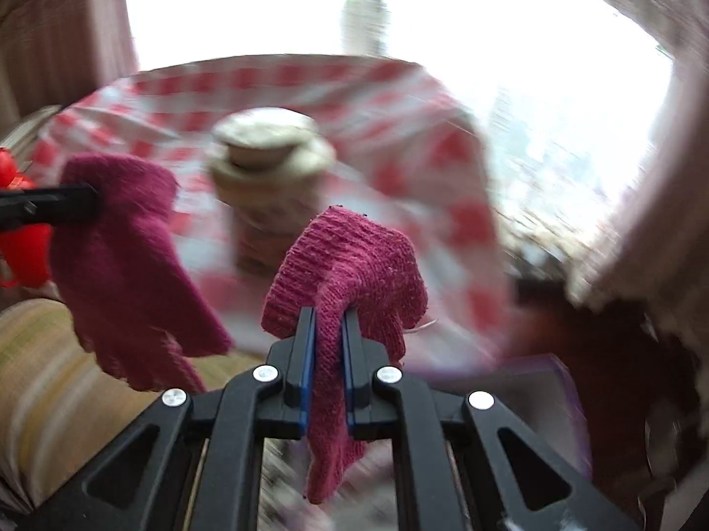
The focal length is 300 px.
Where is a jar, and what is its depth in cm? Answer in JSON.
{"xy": [269, 161], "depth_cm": 27.4}
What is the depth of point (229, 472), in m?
0.043
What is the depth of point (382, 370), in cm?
7.8
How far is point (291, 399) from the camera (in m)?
0.071
